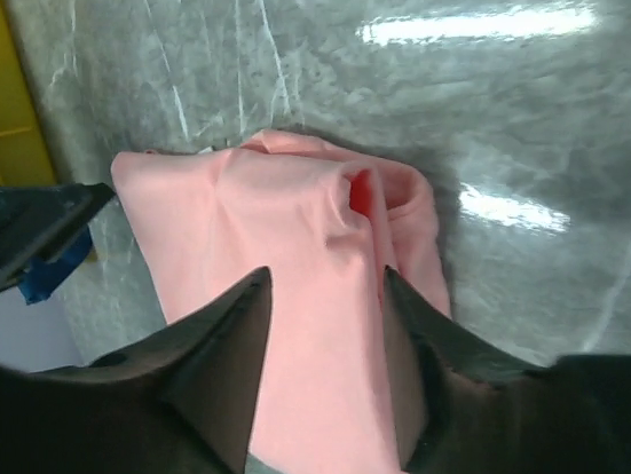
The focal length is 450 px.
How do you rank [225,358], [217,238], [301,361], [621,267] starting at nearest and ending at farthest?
[225,358]
[621,267]
[301,361]
[217,238]

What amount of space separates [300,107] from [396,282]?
0.404ft

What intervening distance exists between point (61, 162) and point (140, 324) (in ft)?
0.618

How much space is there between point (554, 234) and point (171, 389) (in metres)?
0.144

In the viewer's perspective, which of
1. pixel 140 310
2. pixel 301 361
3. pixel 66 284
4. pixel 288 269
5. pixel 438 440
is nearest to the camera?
pixel 438 440

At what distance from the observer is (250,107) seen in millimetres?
243

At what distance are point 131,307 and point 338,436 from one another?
343 millimetres

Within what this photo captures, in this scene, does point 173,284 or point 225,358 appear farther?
point 173,284

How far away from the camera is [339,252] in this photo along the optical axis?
0.572 ft

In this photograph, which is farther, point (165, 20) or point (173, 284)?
point (173, 284)

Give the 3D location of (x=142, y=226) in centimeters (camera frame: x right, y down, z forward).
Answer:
(-12.0, -0.8, 31.9)

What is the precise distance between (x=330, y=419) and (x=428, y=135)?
0.149 metres

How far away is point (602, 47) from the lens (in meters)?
0.127

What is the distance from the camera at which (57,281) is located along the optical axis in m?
0.492

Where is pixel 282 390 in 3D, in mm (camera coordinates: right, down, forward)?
(-19, 89, 265)

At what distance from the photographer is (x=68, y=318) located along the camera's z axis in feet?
2.376

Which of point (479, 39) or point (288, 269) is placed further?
point (288, 269)

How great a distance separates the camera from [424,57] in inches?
6.53

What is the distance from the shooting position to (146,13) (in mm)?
274

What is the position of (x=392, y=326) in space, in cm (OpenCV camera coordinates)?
(2.0, 2.4, 11.9)

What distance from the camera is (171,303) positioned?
349 mm

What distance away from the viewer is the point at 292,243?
200 mm

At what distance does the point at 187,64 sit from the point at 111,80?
10.1cm
